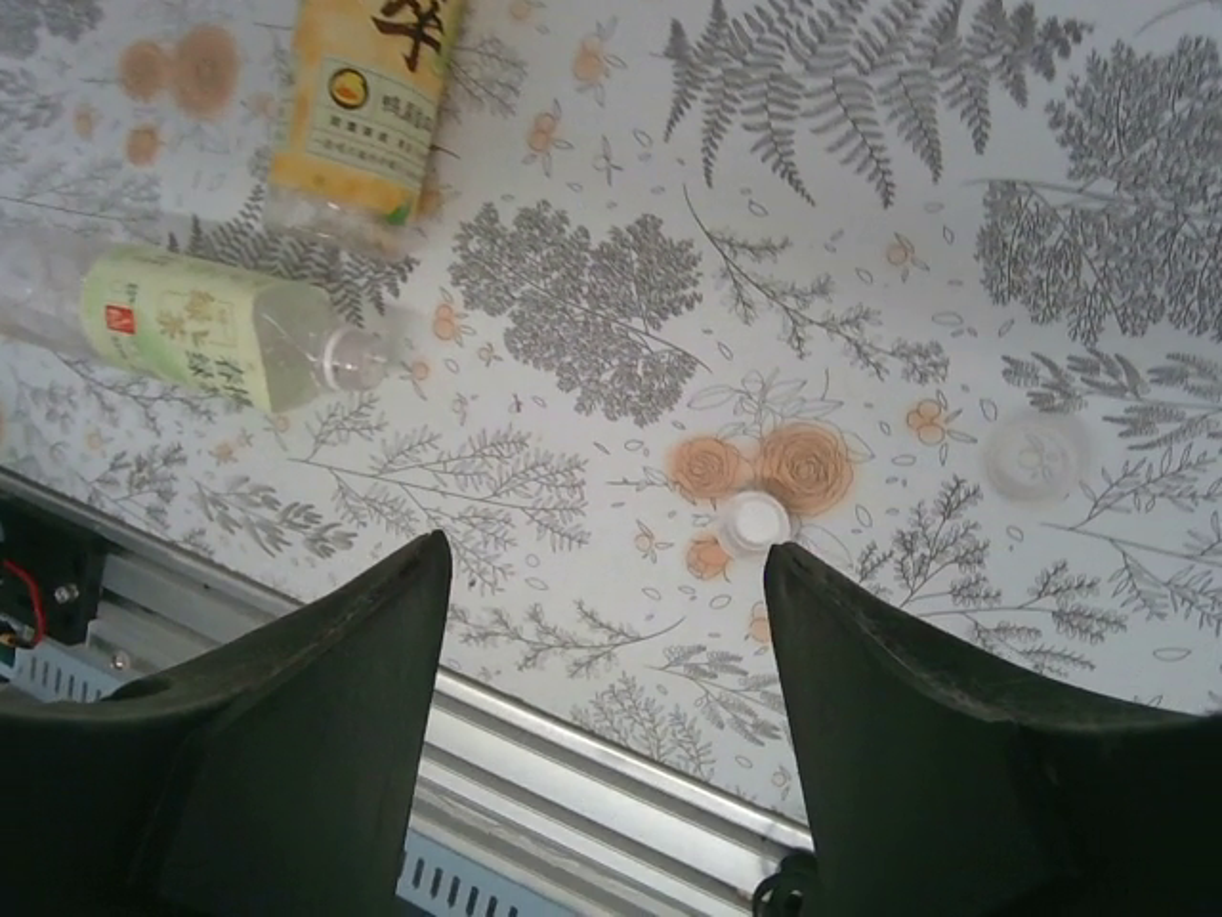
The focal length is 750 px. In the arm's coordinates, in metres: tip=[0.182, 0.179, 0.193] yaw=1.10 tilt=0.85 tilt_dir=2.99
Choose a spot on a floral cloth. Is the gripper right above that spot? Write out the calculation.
Floral cloth: at (631, 287)
Going straight down, the gripper lands at: (751, 471)
Offset right in the picture ≈ -0.054 m
Offset up in the picture ≈ 0.079 m
Picture right, in the arm's axes = (cos(yaw), sin(yaw)) = (cos(1.10), sin(1.10)) = (0.454, 0.891)
Picture up, in the arm's axes = (-sin(yaw), cos(yaw)) = (-0.891, 0.454)
Move = offset right · picture right + offset up · picture up = -0.054 · (0.454, 0.891) + 0.079 · (-0.891, 0.454) = (-0.095, -0.012) m
Goal = tip + move = (0.182, 0.179) + (-0.095, -0.012) = (0.087, 0.167) m
Distance to move = √((-0.095)² + (-0.012)²) = 0.096 m
Lined up (within 0.02 m)? 0.096 ≥ 0.02, so no
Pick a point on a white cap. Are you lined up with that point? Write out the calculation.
White cap: at (758, 522)
Going straight down, the gripper lands at: (751, 471)
Offset right in the picture ≈ 0.004 m
Offset up in the picture ≈ -0.021 m
Picture right, in the arm's axes = (cos(yaw), sin(yaw)) = (cos(1.10), sin(1.10)) = (0.454, 0.891)
Picture up, in the arm's axes = (-sin(yaw), cos(yaw)) = (-0.891, 0.454)
Move = offset right · picture right + offset up · picture up = 0.004 · (0.454, 0.891) + (-0.021) · (-0.891, 0.454) = (0.021, -0.006) m
Goal = tip + move = (0.182, 0.179) + (0.021, -0.006) = (0.203, 0.173) m
Distance to move = √(0.021² + (-0.006)²) = 0.022 m
Lined up (within 0.02 m)? 0.022 ≥ 0.02, so no
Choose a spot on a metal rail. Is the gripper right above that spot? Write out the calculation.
Metal rail: at (575, 734)
Going straight down, the gripper lands at: (751, 471)
Offset right in the picture ≈ -0.080 m
Offset up in the picture ≈ -0.129 m
Picture right, in the arm's axes = (cos(yaw), sin(yaw)) = (cos(1.10), sin(1.10)) = (0.454, 0.891)
Picture up, in the arm's axes = (-sin(yaw), cos(yaw)) = (-0.891, 0.454)
Move = offset right · picture right + offset up · picture up = -0.080 · (0.454, 0.891) + (-0.129) · (-0.891, 0.454) = (0.079, -0.130) m
Goal = tip + move = (0.182, 0.179) + (0.079, -0.130) = (0.261, 0.049) m
Distance to move = √(0.079² + (-0.130)²) = 0.152 m
Lined up (within 0.02 m)? 0.152 ≥ 0.02, so no
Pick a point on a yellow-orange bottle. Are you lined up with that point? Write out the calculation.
Yellow-orange bottle: at (373, 98)
Going straight down, the gripper lands at: (751, 471)
Offset right in the picture ≈ -0.145 m
Offset up in the picture ≈ 0.151 m
Picture right, in the arm's axes = (cos(yaw), sin(yaw)) = (cos(1.10), sin(1.10)) = (0.454, 0.891)
Picture up, in the arm's axes = (-sin(yaw), cos(yaw)) = (-0.891, 0.454)
Move = offset right · picture right + offset up · picture up = -0.145 · (0.454, 0.891) + 0.151 · (-0.891, 0.454) = (-0.200, -0.061) m
Goal = tip + move = (0.182, 0.179) + (-0.200, -0.061) = (-0.018, 0.118) m
Distance to move = √((-0.200)² + (-0.061)²) = 0.209 m
Lined up (within 0.02 m)? 0.209 ≥ 0.02, so no
